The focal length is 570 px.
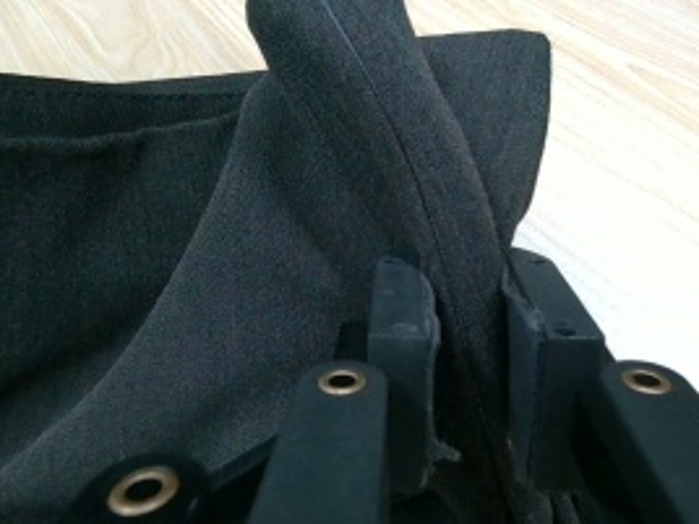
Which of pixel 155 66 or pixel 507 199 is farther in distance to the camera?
pixel 155 66

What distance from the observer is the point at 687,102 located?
0.788 ft

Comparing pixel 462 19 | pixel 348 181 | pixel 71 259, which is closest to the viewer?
pixel 348 181

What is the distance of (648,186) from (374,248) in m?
0.150

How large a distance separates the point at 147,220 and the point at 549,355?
0.611 ft

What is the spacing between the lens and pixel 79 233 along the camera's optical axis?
22.1cm

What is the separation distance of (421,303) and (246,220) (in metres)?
0.081

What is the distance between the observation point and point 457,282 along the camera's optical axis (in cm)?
9.6

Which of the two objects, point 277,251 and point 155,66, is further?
point 155,66

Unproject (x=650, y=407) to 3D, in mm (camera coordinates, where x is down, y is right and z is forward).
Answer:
(17, 35, 62)

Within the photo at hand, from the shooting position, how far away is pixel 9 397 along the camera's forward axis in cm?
21.0

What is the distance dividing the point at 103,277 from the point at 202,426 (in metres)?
0.088

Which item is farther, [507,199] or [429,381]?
[507,199]

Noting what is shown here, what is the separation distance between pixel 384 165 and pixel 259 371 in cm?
7.9

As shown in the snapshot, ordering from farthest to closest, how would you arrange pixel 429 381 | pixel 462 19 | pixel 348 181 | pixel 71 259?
pixel 462 19
pixel 71 259
pixel 348 181
pixel 429 381

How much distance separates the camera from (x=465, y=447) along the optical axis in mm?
106

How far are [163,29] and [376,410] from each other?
1.100 ft

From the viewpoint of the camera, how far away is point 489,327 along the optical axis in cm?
9.5

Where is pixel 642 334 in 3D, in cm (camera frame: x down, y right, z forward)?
(2.5, 9.9, 18.1)

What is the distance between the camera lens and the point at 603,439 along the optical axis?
6.3cm

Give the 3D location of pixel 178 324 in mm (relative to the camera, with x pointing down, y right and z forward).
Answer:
(18, -48, 169)

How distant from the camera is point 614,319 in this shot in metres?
0.187

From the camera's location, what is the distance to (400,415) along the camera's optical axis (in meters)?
0.079
